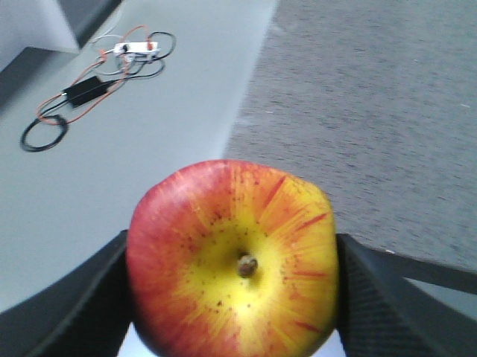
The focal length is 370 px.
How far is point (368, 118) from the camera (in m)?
0.413
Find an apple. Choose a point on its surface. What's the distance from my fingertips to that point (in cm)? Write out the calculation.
Where the fingertips would meet: pixel (237, 258), depth ≈ 12.0 cm
Apple: pixel (232, 256), depth ≈ 10.4 cm
Forward = object depth - fingertip depth = 10.4 - 12.0 = -1.6 cm
Right of the fingertips ≈ -0.1 cm
Down from the fingertips ≈ -0.5 cm
Distance = √(forward² + right² + down²) = √((-1.6)² + (-0.1)² + (-0.5)²) = 1.7 cm
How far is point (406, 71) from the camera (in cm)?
46.1
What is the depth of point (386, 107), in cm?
42.3
